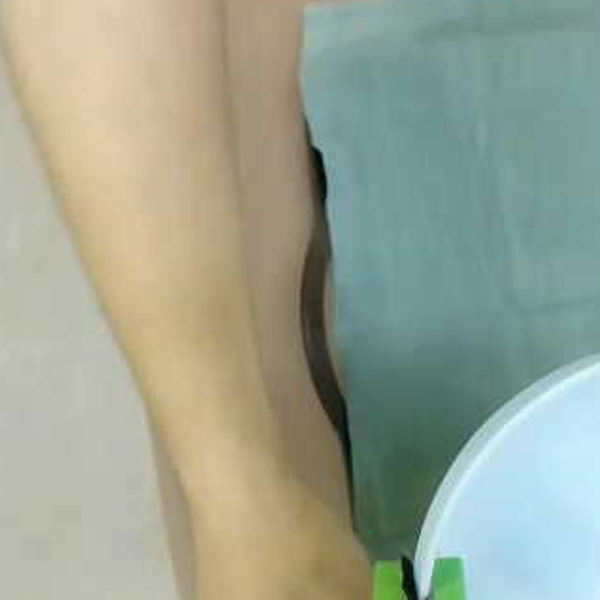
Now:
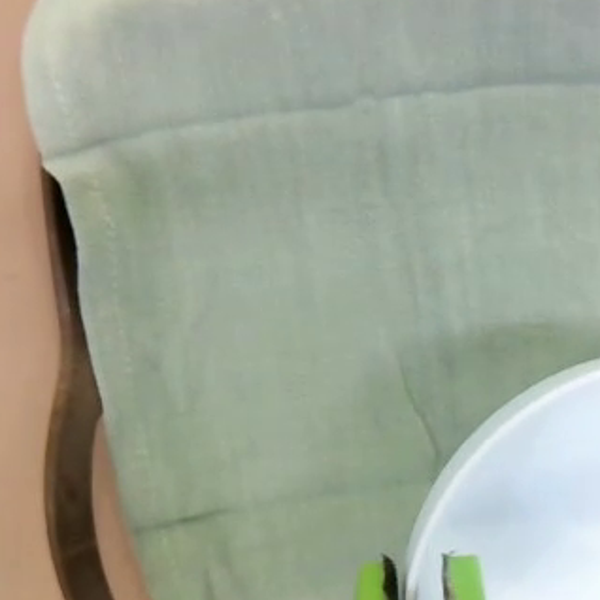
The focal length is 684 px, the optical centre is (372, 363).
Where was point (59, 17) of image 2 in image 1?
[265, 71]
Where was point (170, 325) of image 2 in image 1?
[321, 216]
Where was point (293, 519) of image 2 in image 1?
[380, 319]
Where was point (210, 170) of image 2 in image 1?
[342, 142]
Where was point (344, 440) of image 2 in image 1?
[407, 276]
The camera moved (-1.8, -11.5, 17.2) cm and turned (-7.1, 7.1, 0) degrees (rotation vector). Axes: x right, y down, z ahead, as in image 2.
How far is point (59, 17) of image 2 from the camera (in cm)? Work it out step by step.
Same point in image 1: (265, 71)
Lens distortion: too large to triangulate
Estimated depth ~ 15.7 cm
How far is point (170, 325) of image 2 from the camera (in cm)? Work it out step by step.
Same point in image 1: (321, 216)
Lens distortion: too large to triangulate
Estimated depth ~ 17.6 cm
